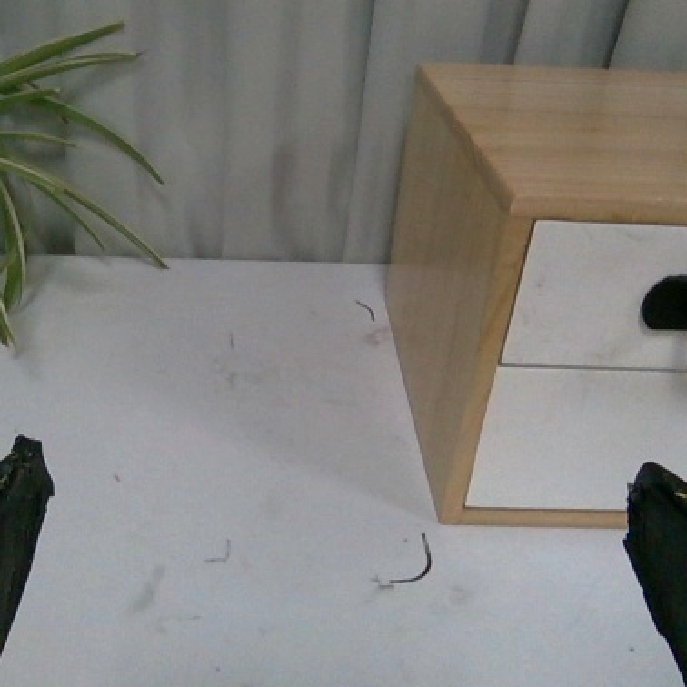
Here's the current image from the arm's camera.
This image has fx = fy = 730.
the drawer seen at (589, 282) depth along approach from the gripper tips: 0.22 m
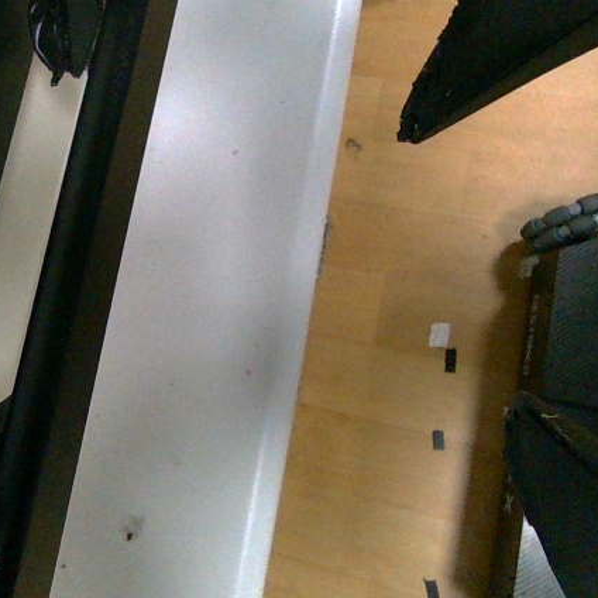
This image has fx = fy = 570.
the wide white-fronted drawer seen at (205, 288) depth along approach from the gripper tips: 0.13 m
